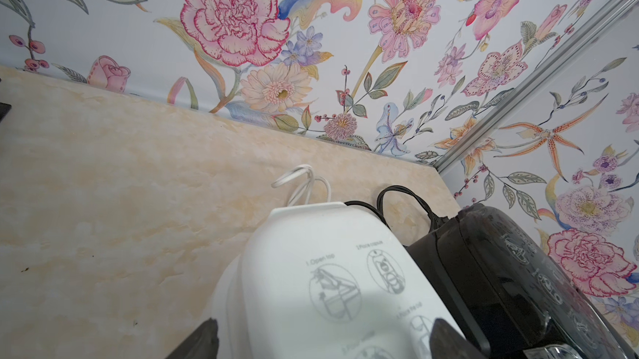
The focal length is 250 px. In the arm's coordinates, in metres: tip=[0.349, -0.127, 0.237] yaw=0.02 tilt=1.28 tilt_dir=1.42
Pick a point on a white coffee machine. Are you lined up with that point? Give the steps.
White coffee machine: pixel (320, 278)
Spot straight below the gripper: (326, 334)
Offset right in the image ≈ -0.006 m
Offset up in the image ≈ 0.018 m
Image right, in the arm's axes = (cos(yaw), sin(yaw)) = (cos(0.02), sin(0.02)) = (1.000, 0.020)
Image up, in the arm's axes = (-sin(yaw), cos(yaw)) = (-0.020, 1.000)
Move = offset right · image right + offset up · image up = -0.006 · (1.000, 0.020) + 0.018 · (-0.020, 1.000) = (-0.006, 0.018) m
Goal = tip + move = (0.349, -0.127) + (-0.006, 0.018) = (0.343, -0.109) m
Distance to move = √((-0.006)² + 0.018²) = 0.019 m
Lined up (within 0.02 m)? 0.019 < 0.02, so yes
